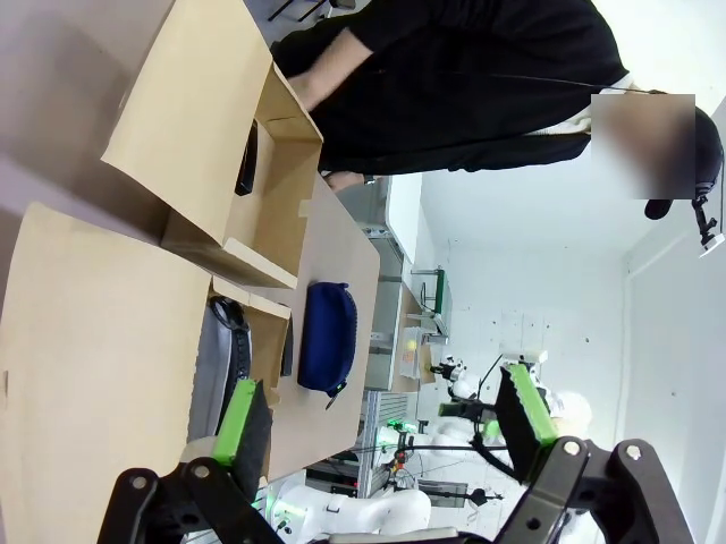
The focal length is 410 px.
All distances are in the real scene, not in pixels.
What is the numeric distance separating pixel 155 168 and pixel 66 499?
24.9 centimetres

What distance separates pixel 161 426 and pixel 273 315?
235 mm

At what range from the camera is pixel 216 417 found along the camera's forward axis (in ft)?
1.328

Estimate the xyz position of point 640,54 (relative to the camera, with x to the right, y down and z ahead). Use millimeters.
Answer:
(1586, -1276, 1715)

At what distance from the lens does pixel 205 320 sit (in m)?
0.400

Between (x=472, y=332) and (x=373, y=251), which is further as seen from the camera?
(x=472, y=332)

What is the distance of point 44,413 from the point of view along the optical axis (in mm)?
198

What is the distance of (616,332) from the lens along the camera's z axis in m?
3.472

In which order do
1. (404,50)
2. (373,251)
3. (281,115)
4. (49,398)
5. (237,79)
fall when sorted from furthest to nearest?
(373,251) → (404,50) → (281,115) → (237,79) → (49,398)

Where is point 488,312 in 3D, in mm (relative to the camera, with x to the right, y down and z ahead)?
(1251, 341, 3965)

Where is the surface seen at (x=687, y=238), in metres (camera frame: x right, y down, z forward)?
(2.375, -0.288, 2.329)

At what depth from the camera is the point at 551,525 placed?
0.231 feet

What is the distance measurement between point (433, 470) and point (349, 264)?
265.8cm

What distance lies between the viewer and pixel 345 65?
691 mm

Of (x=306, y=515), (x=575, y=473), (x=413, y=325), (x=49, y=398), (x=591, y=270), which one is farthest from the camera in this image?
(x=591, y=270)

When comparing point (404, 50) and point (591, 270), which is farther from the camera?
point (591, 270)

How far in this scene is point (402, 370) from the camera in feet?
7.504

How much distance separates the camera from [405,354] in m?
2.314

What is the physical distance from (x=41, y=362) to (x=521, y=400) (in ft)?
0.876

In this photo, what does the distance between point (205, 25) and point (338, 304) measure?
60.5 centimetres

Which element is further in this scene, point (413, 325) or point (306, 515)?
point (413, 325)

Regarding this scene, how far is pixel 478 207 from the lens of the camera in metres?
3.460

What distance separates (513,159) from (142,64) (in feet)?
2.436
